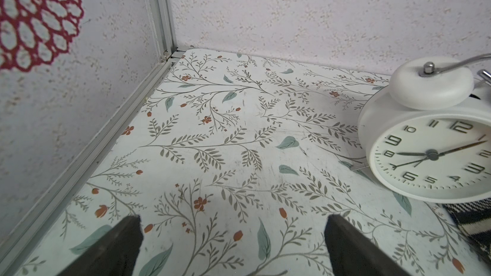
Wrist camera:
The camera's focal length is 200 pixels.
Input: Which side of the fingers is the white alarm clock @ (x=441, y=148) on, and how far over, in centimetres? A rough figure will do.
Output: Best guess: 18 cm to the right.
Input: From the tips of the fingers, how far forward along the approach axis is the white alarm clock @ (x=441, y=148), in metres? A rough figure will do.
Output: Close to 0.08 m.
